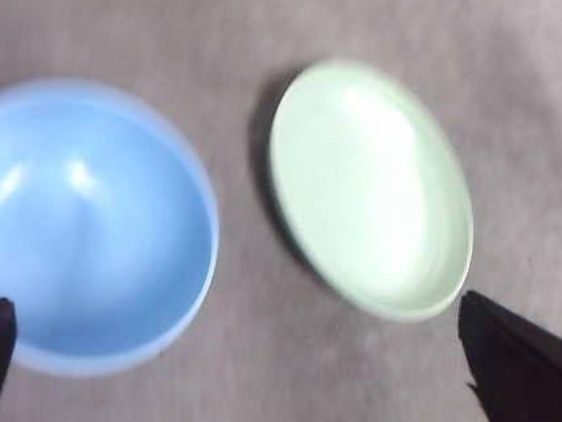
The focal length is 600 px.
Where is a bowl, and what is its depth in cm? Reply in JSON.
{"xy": [69, 226], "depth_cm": 32.8}
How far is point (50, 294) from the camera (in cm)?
30.0
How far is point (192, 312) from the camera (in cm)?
29.5
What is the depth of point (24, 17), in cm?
35.8
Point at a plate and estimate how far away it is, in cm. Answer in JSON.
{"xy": [369, 189], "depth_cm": 46.6}
